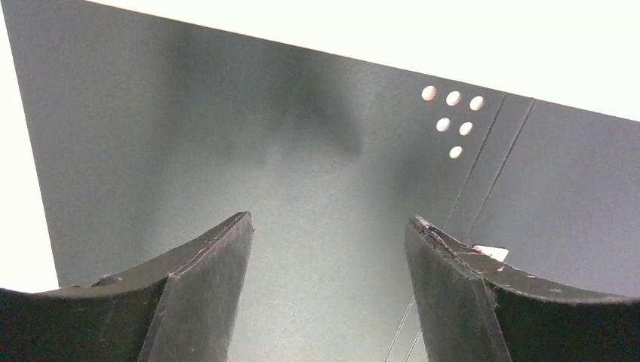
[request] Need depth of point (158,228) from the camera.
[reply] Around 0.189 m.
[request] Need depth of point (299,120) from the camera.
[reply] Around 0.170 m.
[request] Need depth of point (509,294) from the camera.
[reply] Around 0.064 m.
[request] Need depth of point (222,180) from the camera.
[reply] Around 0.180 m.
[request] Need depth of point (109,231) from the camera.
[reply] Around 0.185 m.
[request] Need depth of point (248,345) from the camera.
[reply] Around 0.246 m.
